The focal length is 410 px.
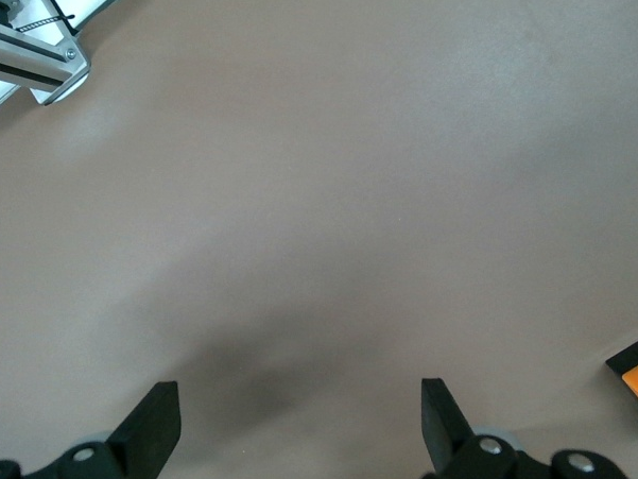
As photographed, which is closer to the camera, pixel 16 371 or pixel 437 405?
pixel 437 405

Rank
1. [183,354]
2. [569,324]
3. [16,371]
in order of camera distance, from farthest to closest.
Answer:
[16,371] → [183,354] → [569,324]

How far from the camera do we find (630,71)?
372mm

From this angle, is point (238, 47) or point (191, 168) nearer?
point (238, 47)

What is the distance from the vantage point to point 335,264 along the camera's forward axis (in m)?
0.450

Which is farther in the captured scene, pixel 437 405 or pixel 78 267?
pixel 78 267

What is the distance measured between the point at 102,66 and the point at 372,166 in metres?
0.324

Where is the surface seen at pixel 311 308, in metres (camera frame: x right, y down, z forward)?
(-0.008, 0.077, 0.462)

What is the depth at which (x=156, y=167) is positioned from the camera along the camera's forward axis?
46.9cm

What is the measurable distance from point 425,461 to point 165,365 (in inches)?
12.92

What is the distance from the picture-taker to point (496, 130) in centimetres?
40.0

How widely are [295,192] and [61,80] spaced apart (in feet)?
0.974

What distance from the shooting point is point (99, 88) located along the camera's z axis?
1.533ft

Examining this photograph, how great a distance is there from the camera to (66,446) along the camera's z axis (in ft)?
1.797

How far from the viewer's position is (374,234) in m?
0.437

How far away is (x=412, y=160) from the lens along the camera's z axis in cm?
41.9

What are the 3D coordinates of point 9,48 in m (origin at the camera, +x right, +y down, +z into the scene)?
(-0.296, -0.183, 0.394)

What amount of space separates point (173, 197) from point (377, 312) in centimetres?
26.4

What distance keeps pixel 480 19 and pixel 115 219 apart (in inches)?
17.70

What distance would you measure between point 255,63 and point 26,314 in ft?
1.409

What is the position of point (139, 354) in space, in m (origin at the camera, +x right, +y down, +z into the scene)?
(-0.221, 0.141, 0.509)

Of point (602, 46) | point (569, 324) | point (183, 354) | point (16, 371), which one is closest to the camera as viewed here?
point (602, 46)

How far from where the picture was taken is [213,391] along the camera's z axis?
499 millimetres
